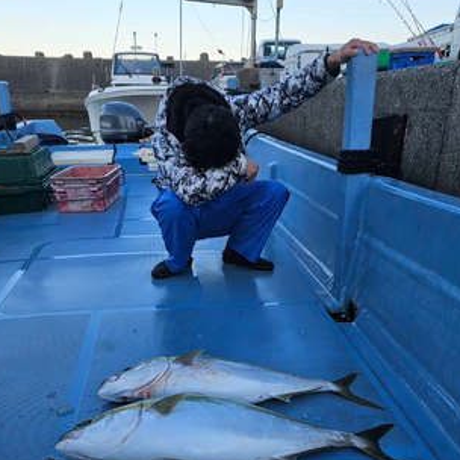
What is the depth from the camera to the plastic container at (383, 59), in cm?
523.8
